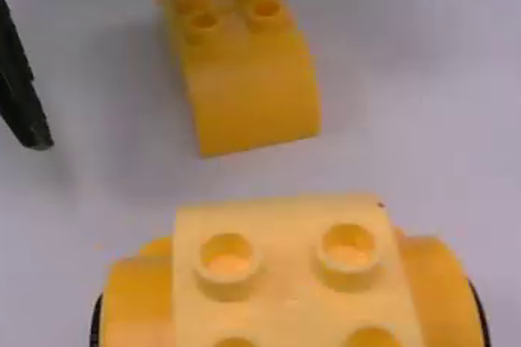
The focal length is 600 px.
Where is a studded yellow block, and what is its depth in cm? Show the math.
Location: (236, 40)
Opposite edges: (184, 77), (305, 42)
Size in pixels = √((305 - 184)² + (77 - 42)²) = 126 px
Real size ≈ 3.2 cm
Depth = focal length × real size / size in pixels = 600 × 3.2 / 126 = 15.2 cm
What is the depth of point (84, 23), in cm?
19.9
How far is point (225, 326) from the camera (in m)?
0.08
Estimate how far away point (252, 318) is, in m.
0.08
